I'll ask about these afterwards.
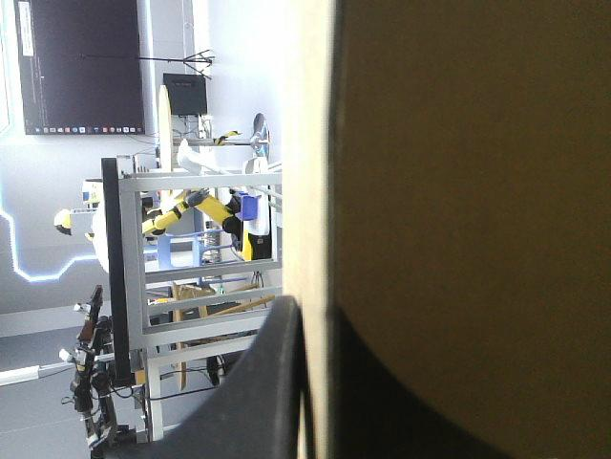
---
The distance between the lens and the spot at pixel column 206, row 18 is five hundred twelve centimetres.
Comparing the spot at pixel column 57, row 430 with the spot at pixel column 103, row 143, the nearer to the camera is the spot at pixel column 57, row 430.
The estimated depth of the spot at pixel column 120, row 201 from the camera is one hundred sixty-six centimetres.
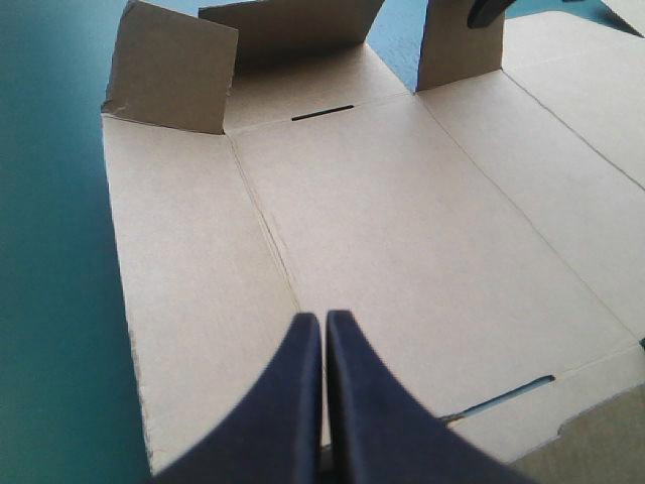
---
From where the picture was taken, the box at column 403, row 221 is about thirty-six centimetres away.
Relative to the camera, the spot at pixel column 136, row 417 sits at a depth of twenty-seven centimetres.
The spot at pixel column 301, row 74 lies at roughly fifty centimetres from the camera.
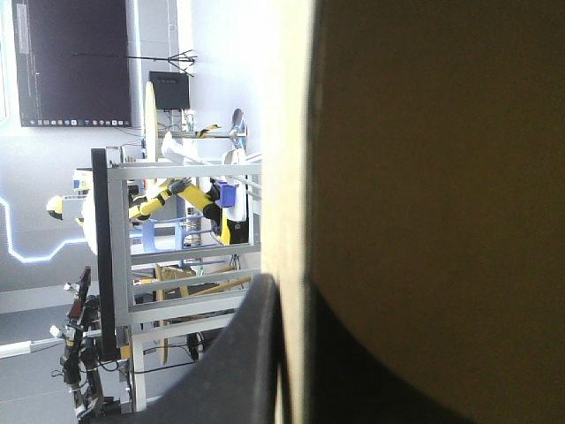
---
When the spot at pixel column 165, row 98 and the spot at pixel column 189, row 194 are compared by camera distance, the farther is the spot at pixel column 165, row 98.
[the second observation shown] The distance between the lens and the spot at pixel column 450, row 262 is thirty-four centimetres.
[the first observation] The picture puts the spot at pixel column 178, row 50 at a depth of five hundred forty-eight centimetres.
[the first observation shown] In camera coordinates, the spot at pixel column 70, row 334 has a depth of four hundred sixty-two centimetres.
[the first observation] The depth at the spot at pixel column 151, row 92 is five hundred forty-three centimetres.
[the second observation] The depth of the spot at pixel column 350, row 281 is thirty-three centimetres.
